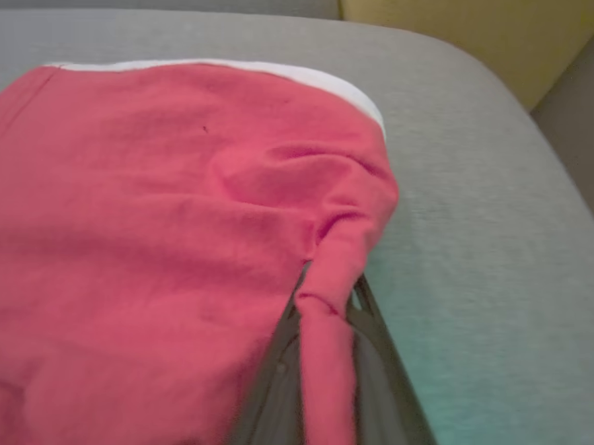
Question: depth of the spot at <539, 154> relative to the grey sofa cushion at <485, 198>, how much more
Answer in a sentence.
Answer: The depth of the spot at <539, 154> exceeds that of the grey sofa cushion at <485, 198> by 36 millimetres.

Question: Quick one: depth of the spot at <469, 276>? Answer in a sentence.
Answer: The range from the camera to the spot at <469, 276> is 152 millimetres.

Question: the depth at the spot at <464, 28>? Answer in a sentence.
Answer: The camera's distance to the spot at <464, 28> comes out to 350 millimetres.

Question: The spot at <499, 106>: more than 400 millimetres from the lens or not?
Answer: no

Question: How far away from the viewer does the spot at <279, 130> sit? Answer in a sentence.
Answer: From the viewpoint of this photo, the spot at <279, 130> is 173 millimetres away.

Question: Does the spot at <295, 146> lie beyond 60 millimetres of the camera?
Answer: yes

